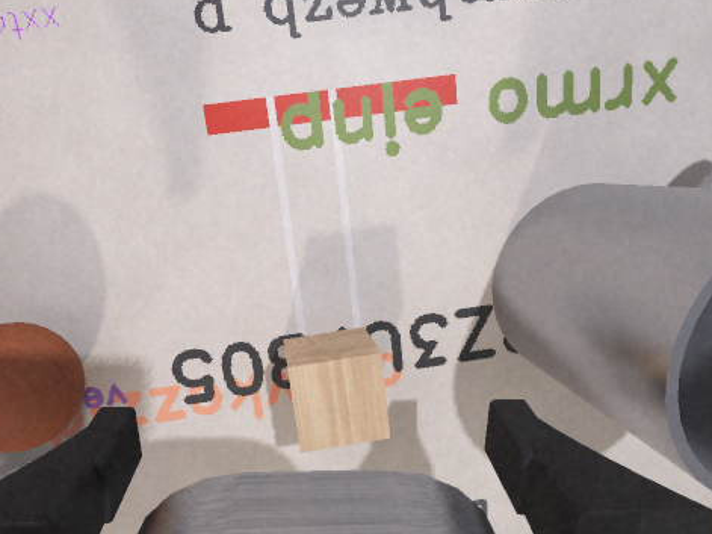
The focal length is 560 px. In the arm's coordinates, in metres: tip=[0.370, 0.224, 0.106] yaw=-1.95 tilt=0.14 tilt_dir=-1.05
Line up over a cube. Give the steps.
Cube: at (337, 389)
Going straight down, the gripper lands at: (304, 389)
Gap right in the image ≈ 0.011 m
Gap up in the image ≈ 0.000 m
Image right, in the arm's axes = (cos(yaw), sin(yaw)) = (cos(-1.95), sin(-1.95)) = (-0.370, -0.929)
Image up, in the arm's axes = (-sin(yaw), cos(yaw)) = (0.929, -0.370)
Move = gap right × image right + gap up × image up = 0.011 × (-0.370, -0.929) + 0.000 × (0.929, -0.370) = (-0.004, -0.010) m
Target = tip + move = (0.370, 0.224) + (-0.004, -0.010) = (0.366, 0.214) m
Distance to move = √((-0.004)² + (-0.010)²) = 0.011 m
Already lined up (within 0.02 m)? 0.011 < 0.02, so yes
